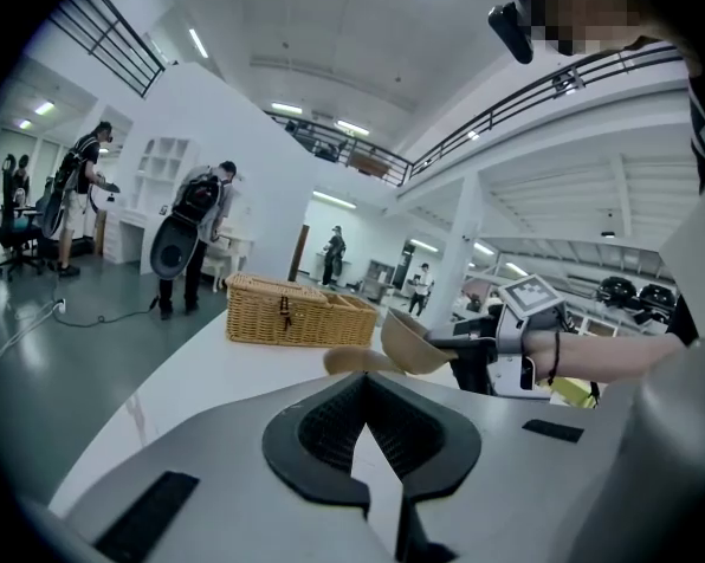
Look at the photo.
Along the camera's viewing axis, the spot at pixel (x=258, y=181) is 214 centimeters out.
The estimated distance from the spot at pixel (x=433, y=309) to the spot at pixel (x=258, y=181) is 281 centimeters.
Along the camera's viewing axis, the spot at pixel (x=390, y=272) is 548 centimeters out.
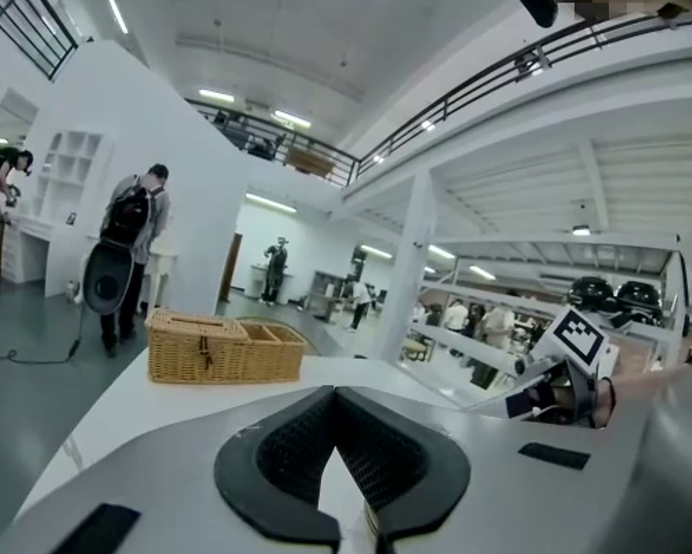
Along the camera's viewing axis, the spot at pixel (x=222, y=186) is 216 centimeters out.
The estimated distance from the spot at pixel (x=222, y=186) to the spot at pixel (x=274, y=176) is 199 centimeters.
Along the camera's viewing axis, the spot at pixel (x=274, y=176) is 390 centimeters out.
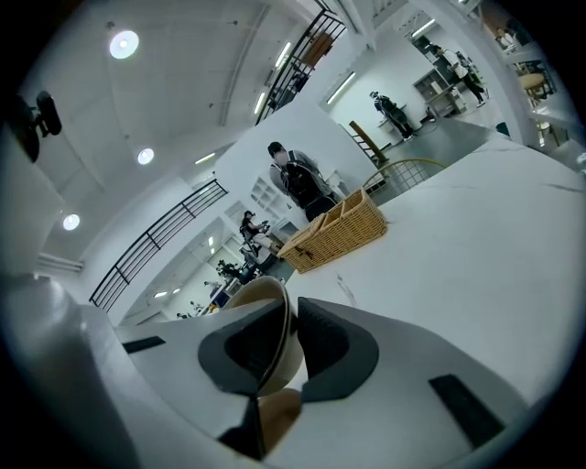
Along the camera's viewing axis, the spot at pixel (x=195, y=165) is 506 centimeters out.
The estimated distance from the spot at pixel (x=195, y=165) to the spot at pixel (x=290, y=143) is 520 centimeters.
Along the camera's viewing axis, the spot at pixel (x=290, y=143) is 243 centimeters out.
